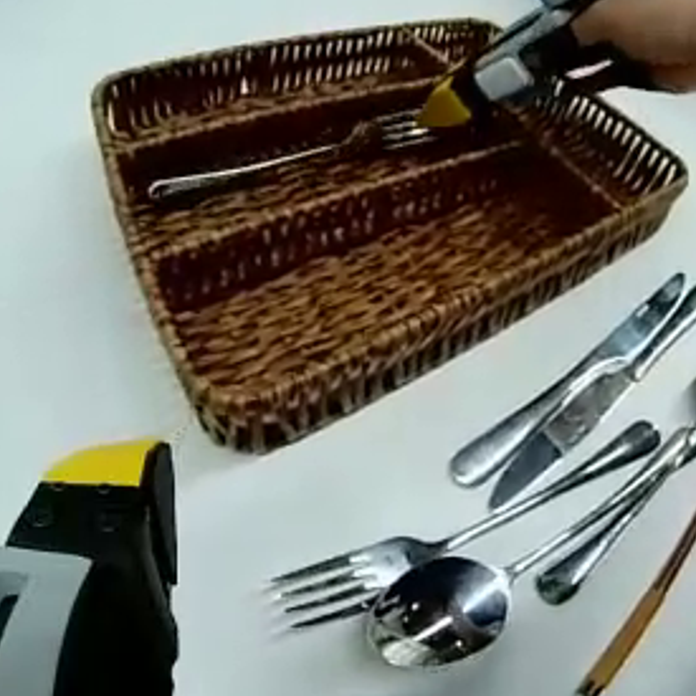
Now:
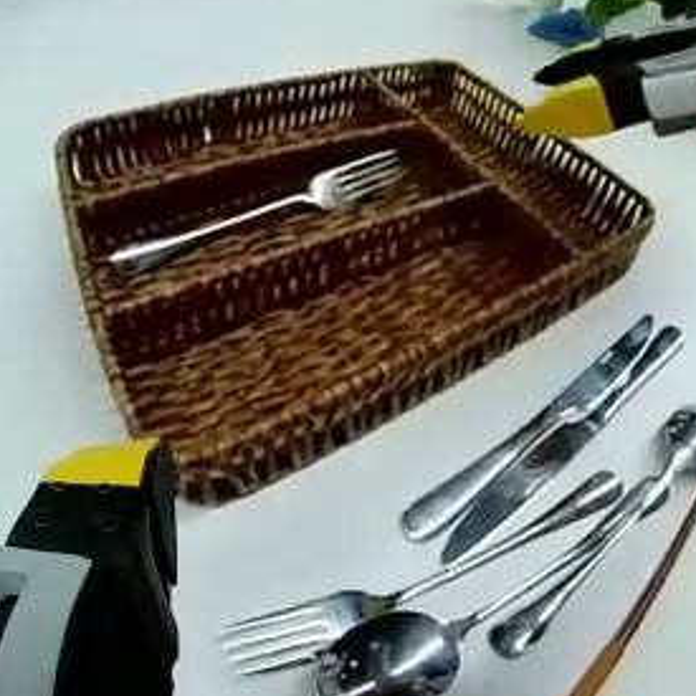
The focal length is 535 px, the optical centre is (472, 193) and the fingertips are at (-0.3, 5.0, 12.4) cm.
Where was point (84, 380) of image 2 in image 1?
[129, 328]
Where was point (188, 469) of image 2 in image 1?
[244, 412]
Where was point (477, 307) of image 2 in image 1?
[521, 258]
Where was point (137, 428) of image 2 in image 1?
[189, 373]
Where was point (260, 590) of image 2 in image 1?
[309, 539]
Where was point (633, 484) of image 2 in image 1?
[670, 434]
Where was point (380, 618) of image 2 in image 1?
[430, 564]
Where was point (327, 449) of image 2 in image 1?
[376, 394]
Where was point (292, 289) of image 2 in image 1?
[337, 237]
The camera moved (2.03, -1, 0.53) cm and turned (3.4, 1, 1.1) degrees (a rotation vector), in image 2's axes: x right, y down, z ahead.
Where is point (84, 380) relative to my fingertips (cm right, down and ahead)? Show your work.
Same point in image 1: (129, 328)
Lens distortion: too large to triangulate
Depth by eye ≈ 20.5 cm
Right of the camera ≈ -19.5 cm
Down from the camera ≈ 9.4 cm
From the fingertips = (right, down, depth) − fingertips = (-19.5, 9.4, 20.5) − (-0.3, 5.0, 12.4) = (-19.2, 4.4, 8.1) cm
Is that point where the fingertips would close? no
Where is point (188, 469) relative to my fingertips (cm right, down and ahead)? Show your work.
Same point in image 1: (244, 412)
Lens distortion: too large to triangulate
Depth by eye ≈ 15.6 cm
Right of the camera ≈ -10.3 cm
Down from the camera ≈ 10.0 cm
From the fingertips = (right, down, depth) − fingertips = (-10.3, 10.0, 15.6) − (-0.3, 5.0, 12.4) = (-10.0, 5.0, 3.2) cm
Is that point where the fingertips would close? no
